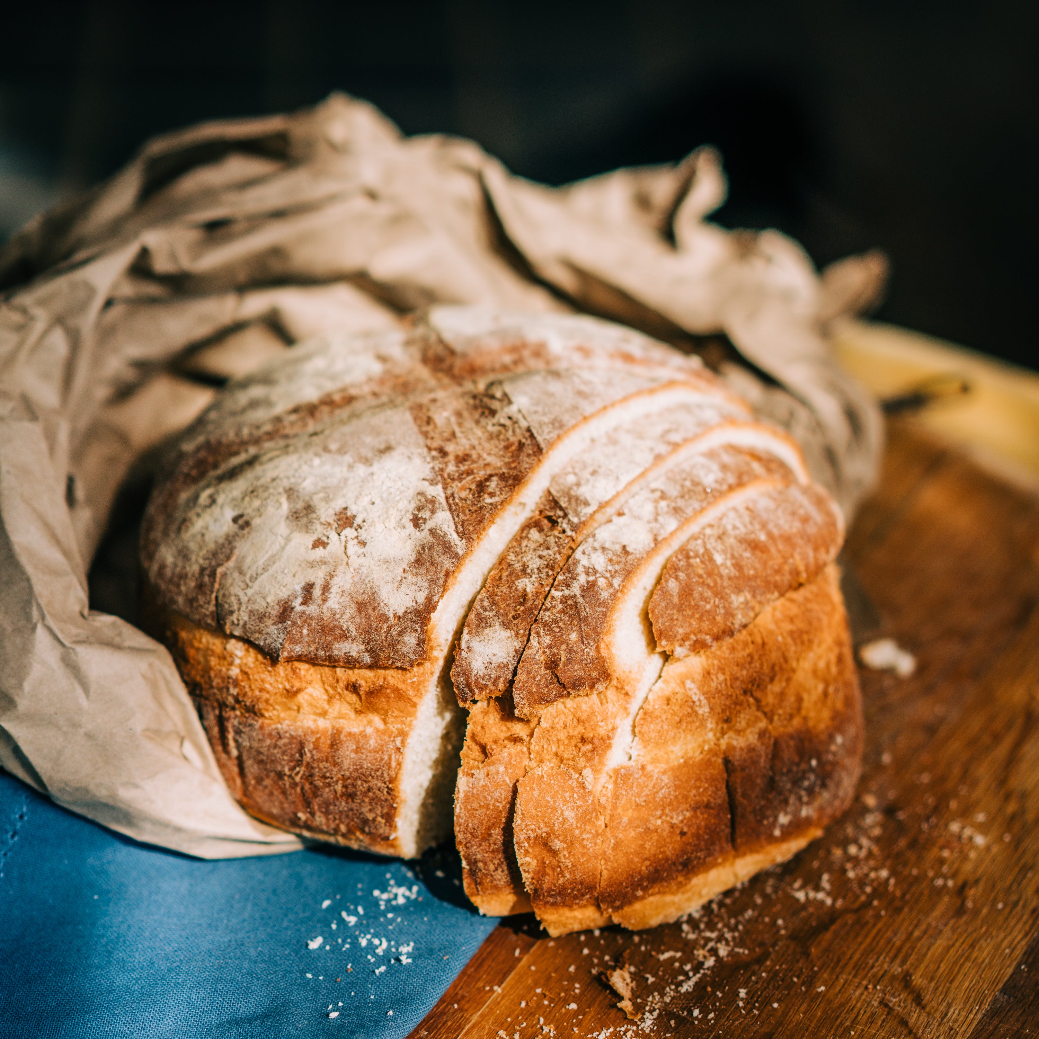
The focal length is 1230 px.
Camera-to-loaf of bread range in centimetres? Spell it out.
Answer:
Thirty-four centimetres.
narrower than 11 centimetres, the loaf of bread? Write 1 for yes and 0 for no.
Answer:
0
